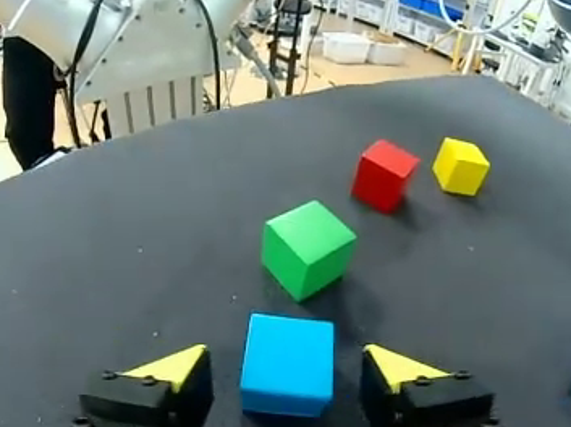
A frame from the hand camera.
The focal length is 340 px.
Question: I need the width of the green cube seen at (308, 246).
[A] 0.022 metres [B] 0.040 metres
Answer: [B]

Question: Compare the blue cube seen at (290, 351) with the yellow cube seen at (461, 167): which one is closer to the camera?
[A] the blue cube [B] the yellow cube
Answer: [A]

